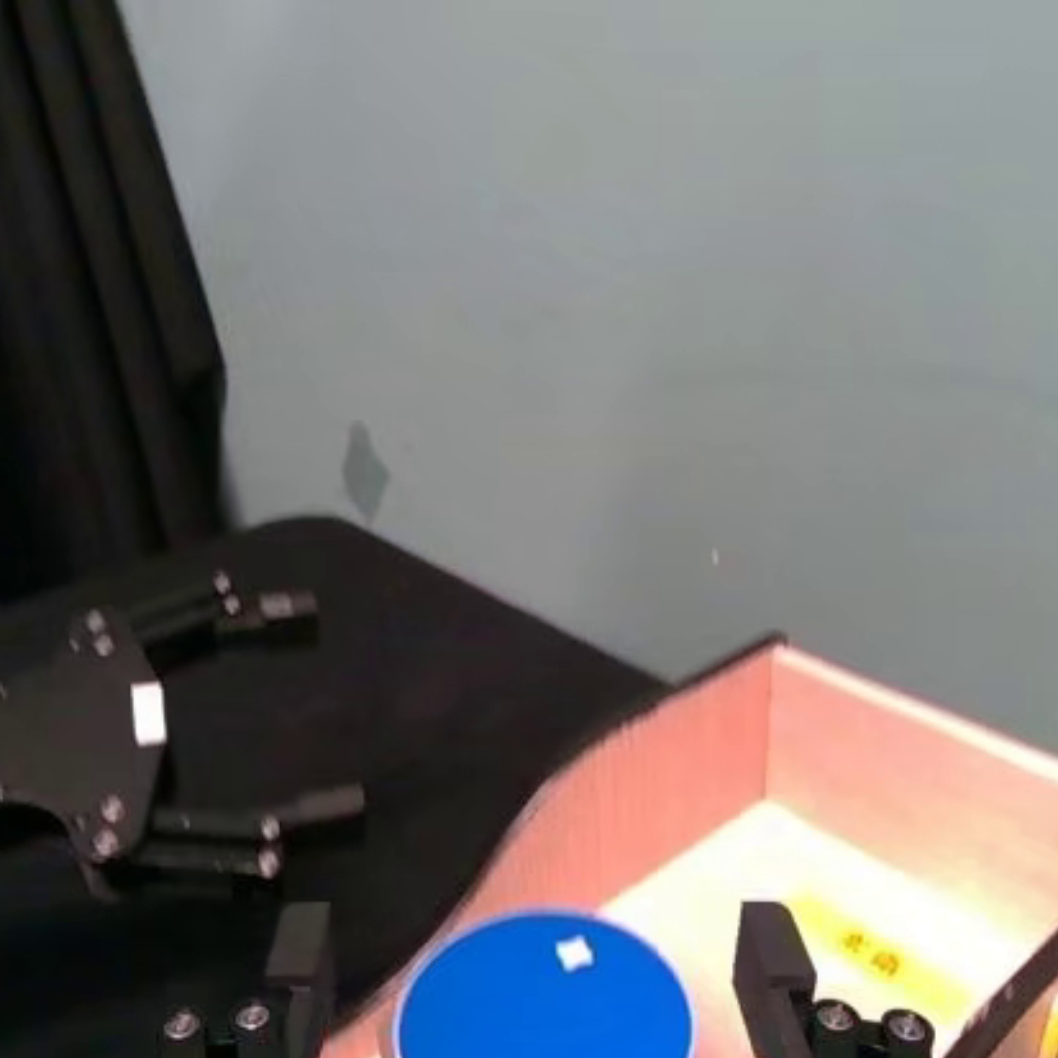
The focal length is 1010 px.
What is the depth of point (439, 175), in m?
0.549
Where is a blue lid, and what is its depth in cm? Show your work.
Location: (544, 1028)
Endpoints: (398, 1024), (692, 1024)
Size in the image = 692 - 398 = 294 px
Real size ≈ 5.2 cm
Depth = focal length × real size / size in the image = 1010 × 5.2 / 294 = 17.9 cm
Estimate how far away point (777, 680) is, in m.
0.291
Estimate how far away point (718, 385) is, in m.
0.443
